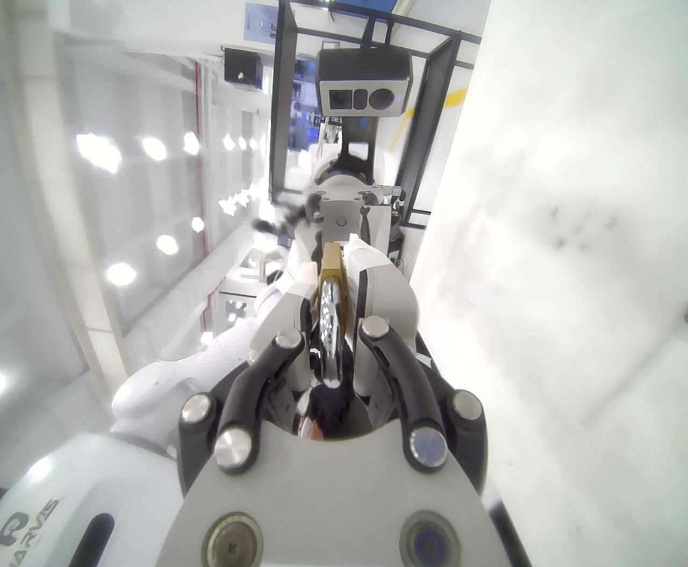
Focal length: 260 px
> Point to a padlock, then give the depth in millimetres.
column 328, row 300, 97 millimeters
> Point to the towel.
I'd need a view that shows the towel, and this one doesn't.
